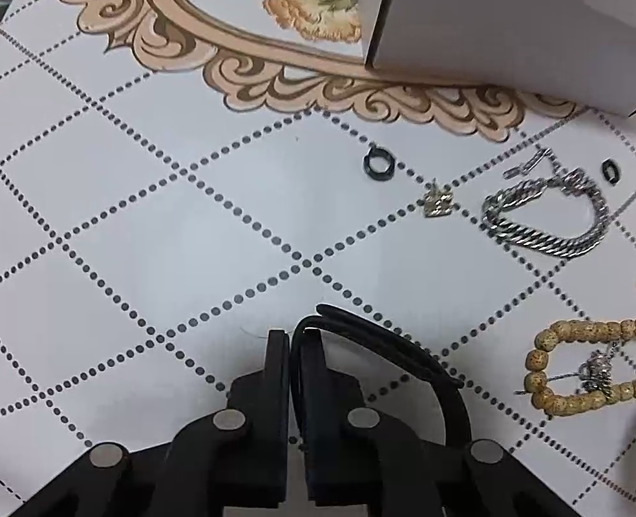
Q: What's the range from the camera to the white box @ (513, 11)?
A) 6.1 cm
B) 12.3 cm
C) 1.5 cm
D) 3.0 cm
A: B
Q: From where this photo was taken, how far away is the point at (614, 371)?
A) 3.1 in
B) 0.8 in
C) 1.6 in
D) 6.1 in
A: D
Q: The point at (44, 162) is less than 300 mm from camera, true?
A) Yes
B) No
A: A
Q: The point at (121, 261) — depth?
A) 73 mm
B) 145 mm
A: B
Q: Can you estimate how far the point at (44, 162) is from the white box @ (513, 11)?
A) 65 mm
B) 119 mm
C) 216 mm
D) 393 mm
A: C
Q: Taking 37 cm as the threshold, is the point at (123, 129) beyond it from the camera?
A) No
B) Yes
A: A
